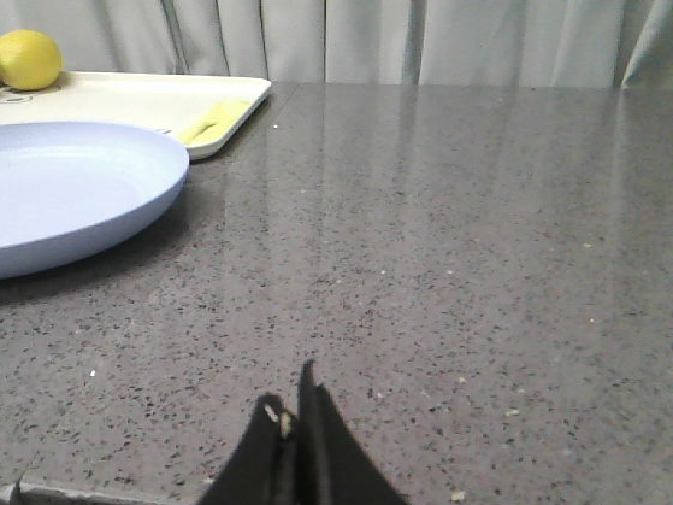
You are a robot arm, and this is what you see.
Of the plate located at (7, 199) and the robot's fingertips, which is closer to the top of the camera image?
The plate located at (7, 199) is closer to the top edge than the robot's fingertips.
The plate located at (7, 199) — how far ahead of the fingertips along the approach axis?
Around 11.3 in forward.
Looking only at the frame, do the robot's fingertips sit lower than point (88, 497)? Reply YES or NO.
NO.
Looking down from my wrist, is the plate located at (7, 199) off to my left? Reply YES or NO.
YES
